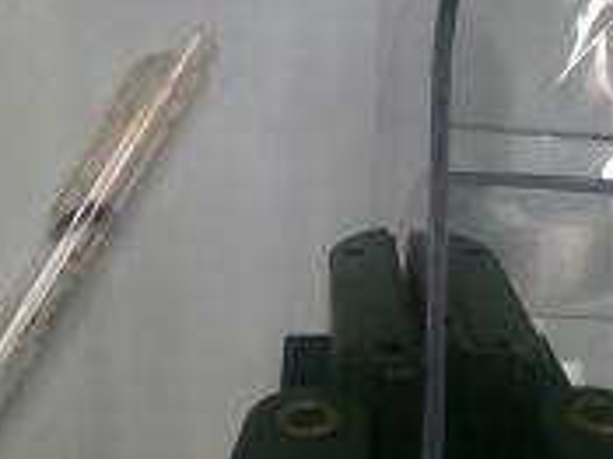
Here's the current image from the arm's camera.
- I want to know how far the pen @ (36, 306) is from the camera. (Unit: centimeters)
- Its depth is about 18.2cm.
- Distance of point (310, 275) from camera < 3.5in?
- no
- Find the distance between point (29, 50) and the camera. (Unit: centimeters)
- Maybe 19.9cm.
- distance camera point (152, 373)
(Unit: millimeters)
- Estimated at 182mm.
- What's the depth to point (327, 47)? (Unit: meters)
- Close to 0.213m.
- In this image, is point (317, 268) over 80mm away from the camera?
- yes
